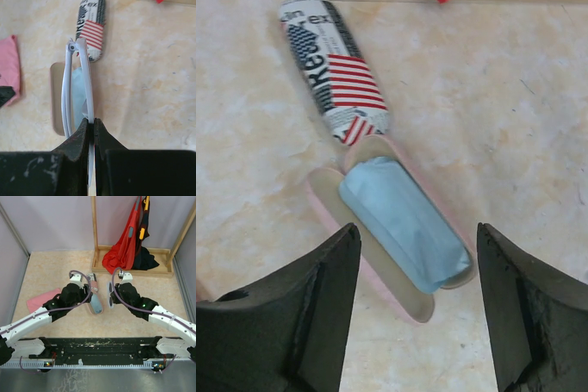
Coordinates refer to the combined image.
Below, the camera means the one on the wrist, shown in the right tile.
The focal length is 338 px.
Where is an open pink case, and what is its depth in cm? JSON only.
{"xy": [330, 208], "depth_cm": 27.3}
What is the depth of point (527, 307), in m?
0.080
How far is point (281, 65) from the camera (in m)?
0.334
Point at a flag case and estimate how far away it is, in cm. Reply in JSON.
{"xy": [330, 72], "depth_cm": 30.3}
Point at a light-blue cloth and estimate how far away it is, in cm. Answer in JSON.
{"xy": [399, 219], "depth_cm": 31.9}
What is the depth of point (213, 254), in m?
0.284
